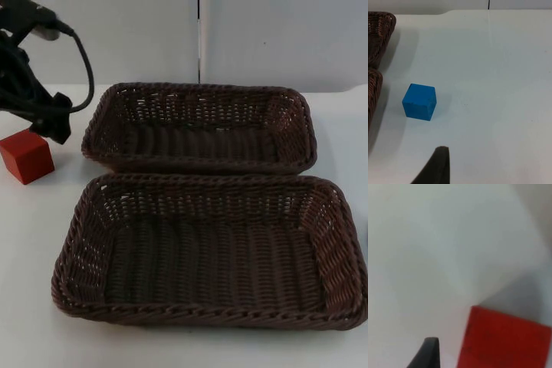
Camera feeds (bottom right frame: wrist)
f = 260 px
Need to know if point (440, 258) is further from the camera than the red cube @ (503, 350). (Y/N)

Y

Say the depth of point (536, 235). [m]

0.213

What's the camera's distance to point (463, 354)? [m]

0.162

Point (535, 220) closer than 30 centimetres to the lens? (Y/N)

Y

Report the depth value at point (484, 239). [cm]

21.9

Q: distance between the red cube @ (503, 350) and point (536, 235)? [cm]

10.0

